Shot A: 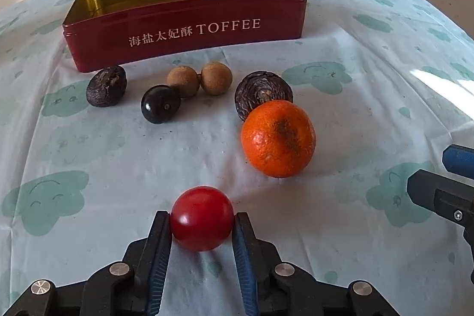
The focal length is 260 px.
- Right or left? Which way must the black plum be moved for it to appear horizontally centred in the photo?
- Right
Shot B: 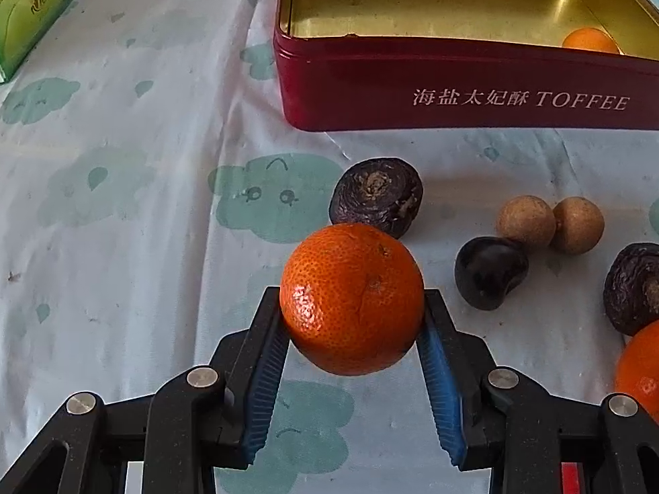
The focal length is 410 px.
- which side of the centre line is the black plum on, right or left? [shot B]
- Right
